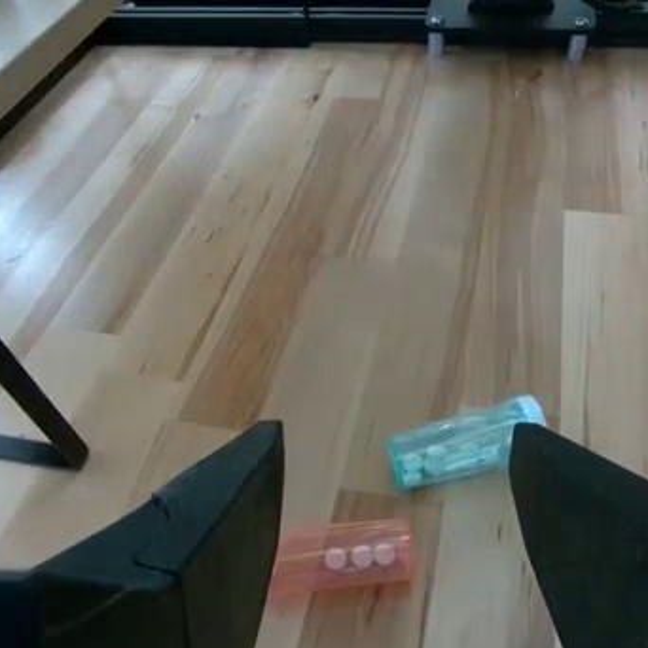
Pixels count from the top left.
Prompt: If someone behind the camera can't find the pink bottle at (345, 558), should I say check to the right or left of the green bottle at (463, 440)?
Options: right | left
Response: left

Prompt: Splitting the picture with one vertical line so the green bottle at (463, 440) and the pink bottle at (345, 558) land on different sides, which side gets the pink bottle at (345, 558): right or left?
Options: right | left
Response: left

